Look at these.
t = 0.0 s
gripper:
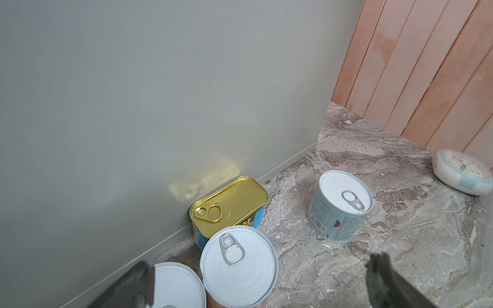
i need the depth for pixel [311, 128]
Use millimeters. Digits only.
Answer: 407
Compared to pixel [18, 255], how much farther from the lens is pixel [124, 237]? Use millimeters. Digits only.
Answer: 60
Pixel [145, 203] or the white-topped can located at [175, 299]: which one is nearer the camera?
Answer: white-topped can located at [175, 299]
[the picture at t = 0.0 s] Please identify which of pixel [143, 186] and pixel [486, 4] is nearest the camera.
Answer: pixel [143, 186]
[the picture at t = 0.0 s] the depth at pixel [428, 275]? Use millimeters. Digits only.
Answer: 285
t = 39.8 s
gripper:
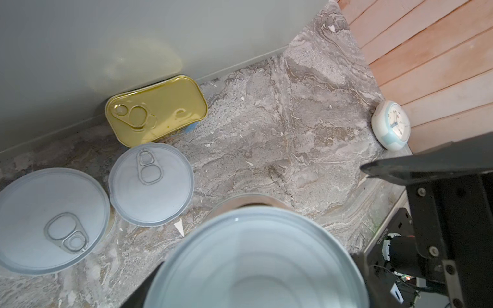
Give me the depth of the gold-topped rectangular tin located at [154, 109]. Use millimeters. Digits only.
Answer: 242
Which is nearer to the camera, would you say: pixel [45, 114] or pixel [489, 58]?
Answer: pixel [45, 114]
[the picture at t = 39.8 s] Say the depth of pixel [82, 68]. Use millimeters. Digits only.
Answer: 165
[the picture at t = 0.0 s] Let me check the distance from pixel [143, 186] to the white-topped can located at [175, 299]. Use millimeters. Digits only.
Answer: 95
